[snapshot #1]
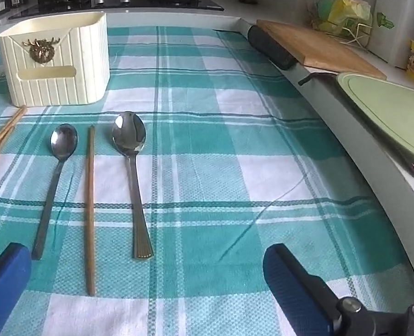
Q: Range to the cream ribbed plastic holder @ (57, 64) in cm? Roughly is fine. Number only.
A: 34
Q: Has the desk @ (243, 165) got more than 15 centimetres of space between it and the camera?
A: Yes.
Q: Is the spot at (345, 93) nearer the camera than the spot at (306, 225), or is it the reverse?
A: spot at (306, 225)
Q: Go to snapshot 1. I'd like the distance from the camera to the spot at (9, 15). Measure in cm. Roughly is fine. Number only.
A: 77
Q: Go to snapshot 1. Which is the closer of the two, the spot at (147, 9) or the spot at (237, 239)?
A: spot at (237, 239)
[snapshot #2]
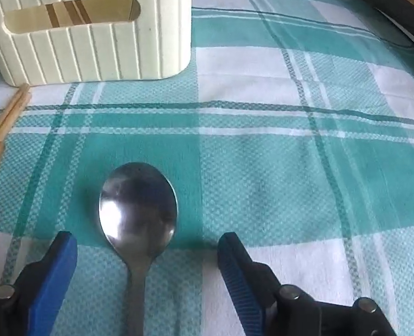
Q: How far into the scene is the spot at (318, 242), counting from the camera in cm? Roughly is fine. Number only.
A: 13
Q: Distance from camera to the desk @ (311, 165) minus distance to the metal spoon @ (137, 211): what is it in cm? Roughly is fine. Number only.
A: 5
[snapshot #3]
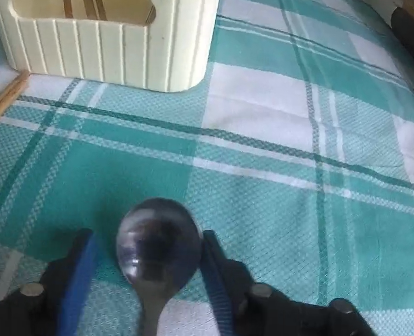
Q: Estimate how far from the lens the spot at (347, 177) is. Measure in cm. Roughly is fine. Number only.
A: 17
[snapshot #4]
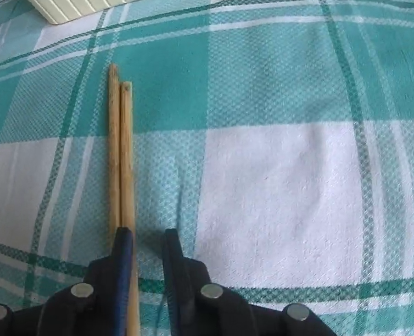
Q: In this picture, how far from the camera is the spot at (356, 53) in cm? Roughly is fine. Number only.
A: 14
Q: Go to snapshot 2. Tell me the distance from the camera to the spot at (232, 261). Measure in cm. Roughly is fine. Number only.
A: 10
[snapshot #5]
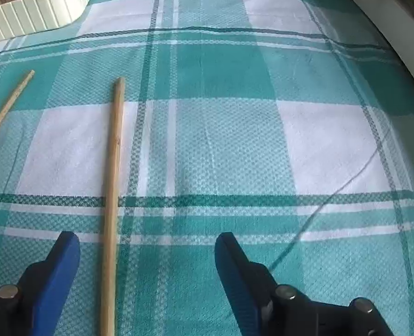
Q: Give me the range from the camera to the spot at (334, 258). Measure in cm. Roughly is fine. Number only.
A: 15
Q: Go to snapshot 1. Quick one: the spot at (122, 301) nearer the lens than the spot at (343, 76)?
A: Yes.
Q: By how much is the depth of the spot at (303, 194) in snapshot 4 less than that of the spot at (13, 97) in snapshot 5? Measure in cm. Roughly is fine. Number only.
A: 7
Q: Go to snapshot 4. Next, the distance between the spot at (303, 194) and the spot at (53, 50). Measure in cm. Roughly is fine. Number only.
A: 22
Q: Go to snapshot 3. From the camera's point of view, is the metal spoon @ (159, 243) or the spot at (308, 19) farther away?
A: spot at (308, 19)
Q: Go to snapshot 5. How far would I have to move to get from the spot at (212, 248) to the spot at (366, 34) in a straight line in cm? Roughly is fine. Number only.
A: 30
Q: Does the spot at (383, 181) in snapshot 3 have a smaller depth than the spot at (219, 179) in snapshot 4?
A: No.
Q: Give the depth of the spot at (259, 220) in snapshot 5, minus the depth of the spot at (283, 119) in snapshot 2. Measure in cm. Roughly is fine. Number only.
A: -3
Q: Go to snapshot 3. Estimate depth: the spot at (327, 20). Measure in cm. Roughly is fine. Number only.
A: 34
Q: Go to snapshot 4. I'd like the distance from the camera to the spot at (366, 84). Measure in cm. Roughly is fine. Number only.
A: 13
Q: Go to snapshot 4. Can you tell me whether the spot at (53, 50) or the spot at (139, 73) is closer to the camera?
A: spot at (139, 73)
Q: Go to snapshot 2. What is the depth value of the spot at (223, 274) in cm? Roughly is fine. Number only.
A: 11
